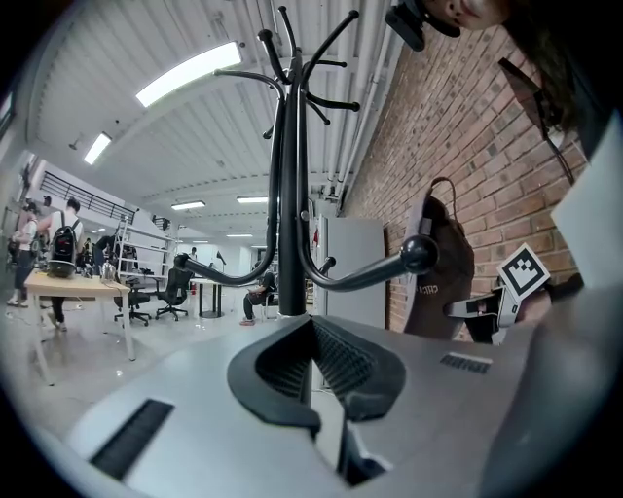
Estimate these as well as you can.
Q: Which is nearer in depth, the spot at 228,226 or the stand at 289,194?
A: The stand at 289,194.
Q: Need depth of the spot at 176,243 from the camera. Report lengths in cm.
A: 361.0 centimeters.
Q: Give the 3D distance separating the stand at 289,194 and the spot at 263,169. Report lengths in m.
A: 3.043 meters.
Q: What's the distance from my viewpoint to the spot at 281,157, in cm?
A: 17.9 centimeters.
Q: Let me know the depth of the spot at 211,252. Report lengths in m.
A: 3.791 meters.
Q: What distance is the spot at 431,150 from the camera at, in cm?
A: 59.1 centimeters.
